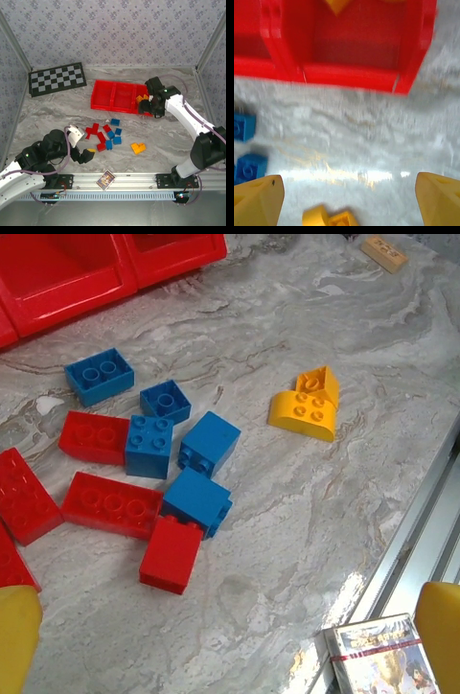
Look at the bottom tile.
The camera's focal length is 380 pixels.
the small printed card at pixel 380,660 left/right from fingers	right: 4.0 in
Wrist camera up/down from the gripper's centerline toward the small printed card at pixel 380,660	down
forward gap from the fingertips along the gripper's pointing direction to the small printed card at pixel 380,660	3.8 in
